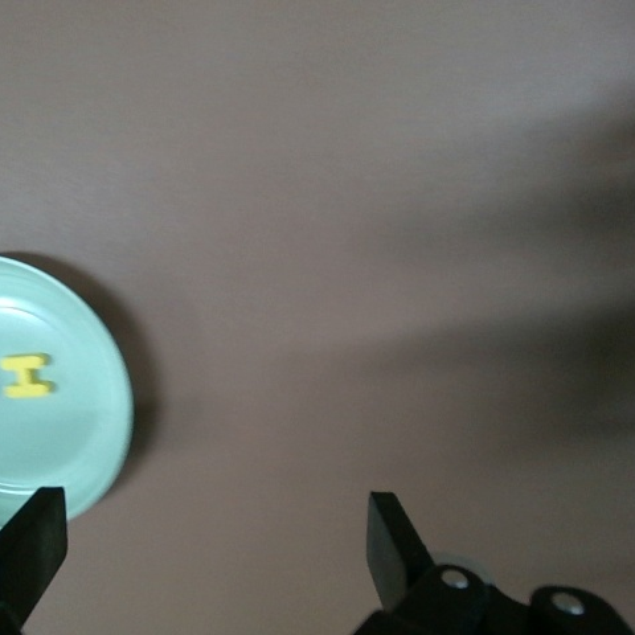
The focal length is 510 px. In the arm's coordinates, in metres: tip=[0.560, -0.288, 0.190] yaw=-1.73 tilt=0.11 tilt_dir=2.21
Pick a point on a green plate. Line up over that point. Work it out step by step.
Green plate: pixel (50, 423)
Going straight down, the gripper lands at: (256, 366)
Error right in the image ≈ -0.150 m
Error up in the image ≈ -0.041 m
Image right, in the arm's axes = (cos(yaw), sin(yaw)) = (cos(-1.73), sin(-1.73)) = (-0.159, -0.987)
Image up, in the arm's axes = (-sin(yaw), cos(yaw)) = (0.987, -0.159)
Move = error right · image right + error up · image up = -0.150 · (-0.159, -0.987) + (-0.041) · (0.987, -0.159) = (-0.017, 0.155) m
New position = tip + move = (0.560, -0.288) + (-0.017, 0.155) = (0.543, -0.133) m
Distance to move = √((-0.017)² + 0.155²) = 0.156 m
Lined up already (within 0.02 m)? 0.156 ≥ 0.02, so no
